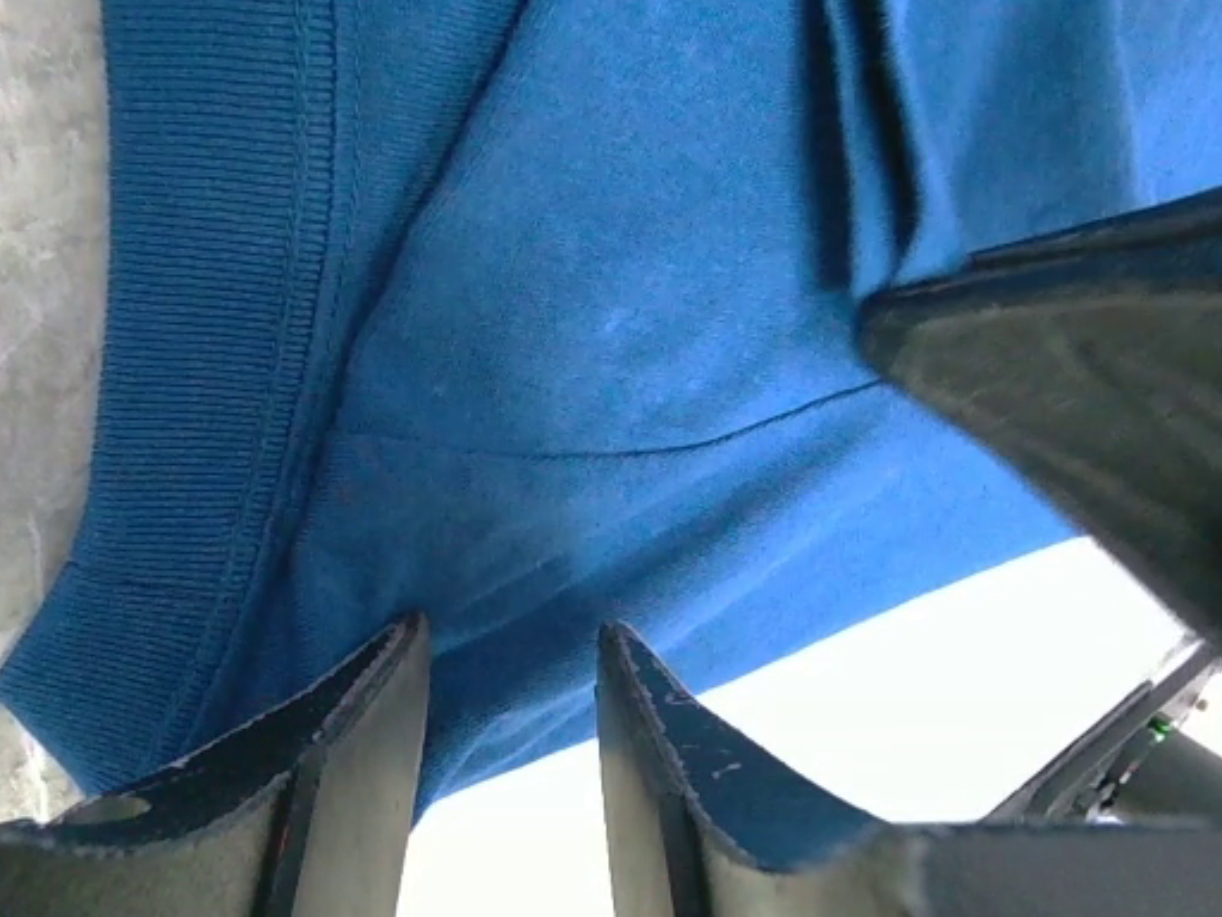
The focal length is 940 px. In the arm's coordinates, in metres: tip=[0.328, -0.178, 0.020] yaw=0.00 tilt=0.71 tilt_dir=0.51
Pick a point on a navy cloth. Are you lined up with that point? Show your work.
Navy cloth: pixel (502, 242)
Going straight down, the gripper lands at: (483, 619)
Gap right in the picture ≈ 0.005 m
Gap up in the picture ≈ 0.061 m
Picture right, in the arm's axes = (cos(yaw), sin(yaw)) = (cos(0.00), sin(0.00)) = (1.000, 0.000)
Picture up, in the arm's axes = (-sin(yaw), cos(yaw)) = (0.000, 1.000)
Move = gap right * picture right + gap up * picture up = 0.005 * (1.000, 0.000) + 0.061 * (0.000, 1.000) = (0.005, 0.061) m
New position = tip + move = (0.328, -0.178) + (0.005, 0.061) = (0.333, -0.117) m
Length of the move = sqrt(0.005^2 + 0.061^2) = 0.061 m
Lined up (within 0.02 m)? 0.061 >= 0.02, so no
